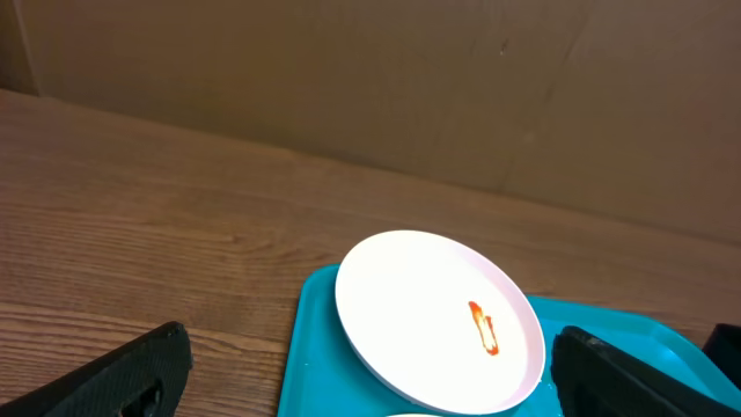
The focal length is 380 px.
Query: How far do I need to slide sideways to line up with the white plate located at (412,277) (centimeters)? Round it. Return JSON. Use signs: + is right.
Result: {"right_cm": 4}
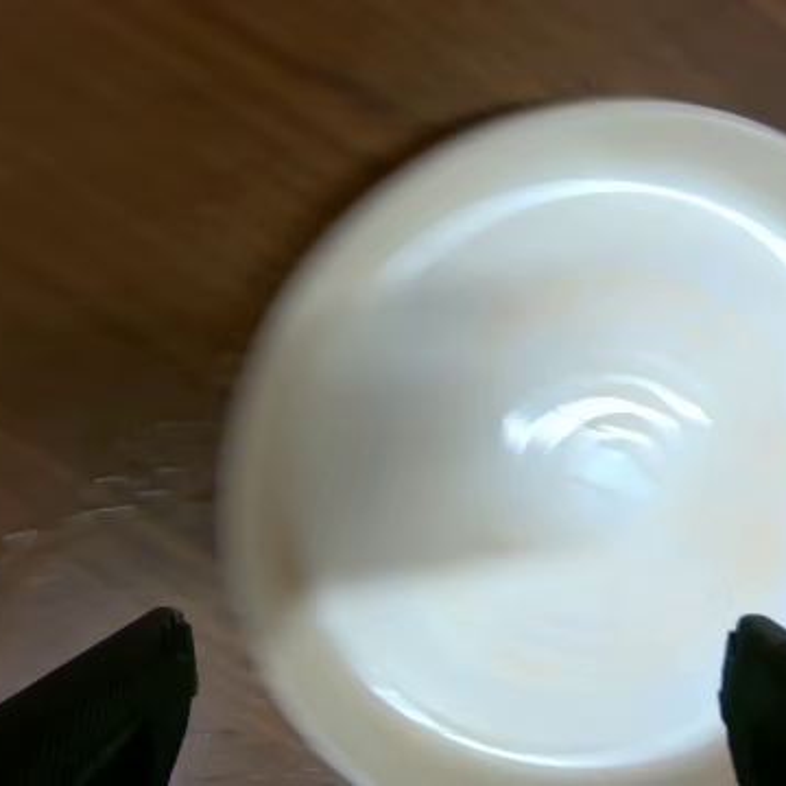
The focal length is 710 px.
Query: How far do I need to slide sideways to line up with the white plate located at (614,418) (centimeters)? Round it. Return JSON. Positive means right.
Result: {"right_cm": 4}
